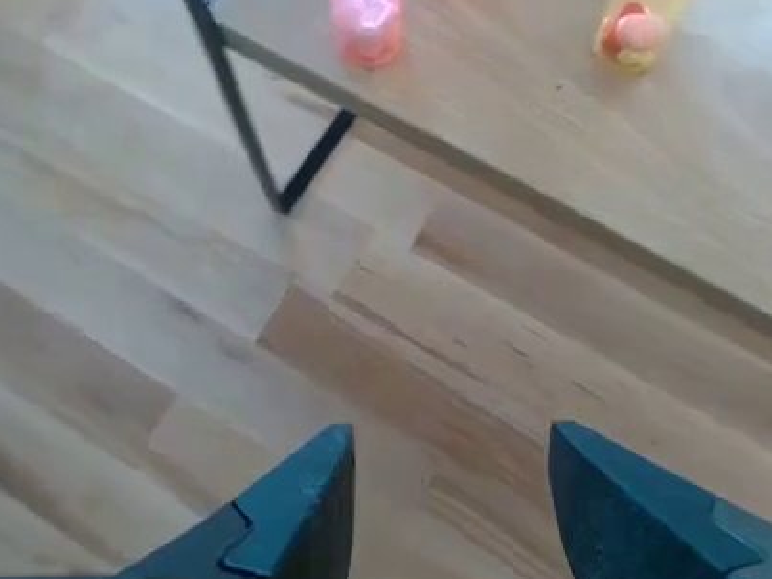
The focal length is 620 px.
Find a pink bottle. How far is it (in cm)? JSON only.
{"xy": [363, 33], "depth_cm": 20.0}
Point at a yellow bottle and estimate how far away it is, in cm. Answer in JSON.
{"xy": [631, 23], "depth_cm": 19.8}
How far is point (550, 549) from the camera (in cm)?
31.4
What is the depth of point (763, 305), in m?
0.189
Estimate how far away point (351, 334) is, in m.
0.343
